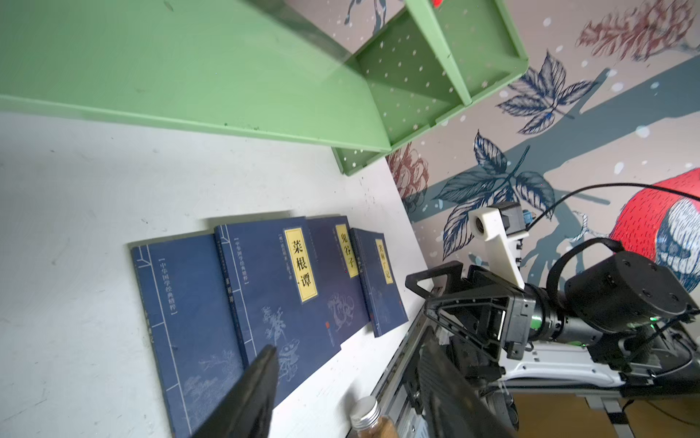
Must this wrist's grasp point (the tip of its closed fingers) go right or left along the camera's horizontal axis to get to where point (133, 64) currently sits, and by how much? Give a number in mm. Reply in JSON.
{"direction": "left", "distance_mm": 129}

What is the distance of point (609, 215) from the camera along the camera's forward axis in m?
0.572

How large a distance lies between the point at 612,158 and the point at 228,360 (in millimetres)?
820

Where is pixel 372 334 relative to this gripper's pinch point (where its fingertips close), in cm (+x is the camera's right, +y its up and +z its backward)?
(4.3, -15.5, -35.5)

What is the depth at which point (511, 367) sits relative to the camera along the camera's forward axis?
17.52 inches

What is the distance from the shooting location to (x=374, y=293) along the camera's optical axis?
0.457 meters

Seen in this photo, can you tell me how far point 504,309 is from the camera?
23.4cm

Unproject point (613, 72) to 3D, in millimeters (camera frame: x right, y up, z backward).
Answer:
(579, 288, -537)

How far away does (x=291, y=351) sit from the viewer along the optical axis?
0.939ft

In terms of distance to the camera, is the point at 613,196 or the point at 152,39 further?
the point at 613,196

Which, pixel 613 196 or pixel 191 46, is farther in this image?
pixel 613 196

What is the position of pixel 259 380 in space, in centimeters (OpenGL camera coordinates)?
(-2.7, -4.8, -7.5)

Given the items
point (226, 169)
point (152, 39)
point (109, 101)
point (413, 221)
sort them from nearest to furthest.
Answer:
point (109, 101) < point (152, 39) < point (226, 169) < point (413, 221)

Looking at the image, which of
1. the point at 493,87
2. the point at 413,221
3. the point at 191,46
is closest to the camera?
the point at 191,46

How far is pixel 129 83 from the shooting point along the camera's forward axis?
143mm

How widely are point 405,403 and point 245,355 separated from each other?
0.349 m

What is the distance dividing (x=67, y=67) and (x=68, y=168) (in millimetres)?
127

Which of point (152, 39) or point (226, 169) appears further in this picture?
point (226, 169)

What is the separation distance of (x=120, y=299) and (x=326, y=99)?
0.294 m

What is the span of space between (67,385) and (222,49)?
0.847 ft

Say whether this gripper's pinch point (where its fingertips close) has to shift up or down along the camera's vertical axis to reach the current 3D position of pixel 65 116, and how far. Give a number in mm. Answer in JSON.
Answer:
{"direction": "up", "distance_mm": 96}

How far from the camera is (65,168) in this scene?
20.3 centimetres

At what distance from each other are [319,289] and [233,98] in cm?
25.0

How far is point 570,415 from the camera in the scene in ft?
2.307

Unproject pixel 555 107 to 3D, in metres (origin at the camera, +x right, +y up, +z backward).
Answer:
(0.502, 0.241, -0.598)

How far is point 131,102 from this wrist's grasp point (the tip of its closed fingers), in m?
0.172

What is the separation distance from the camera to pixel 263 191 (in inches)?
14.15
